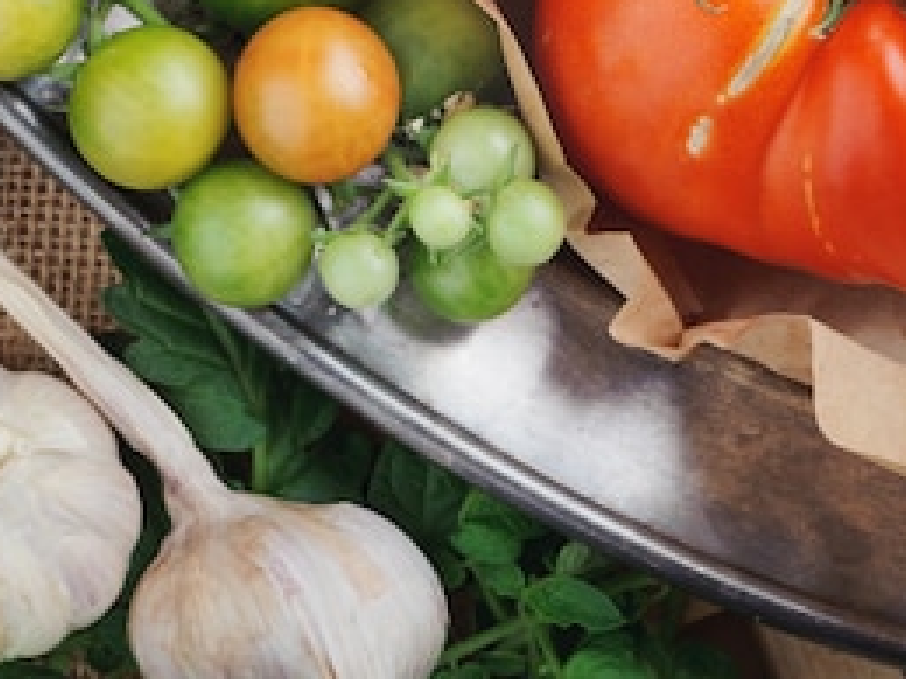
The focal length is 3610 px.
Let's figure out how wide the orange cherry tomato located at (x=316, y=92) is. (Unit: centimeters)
approximately 2.6cm
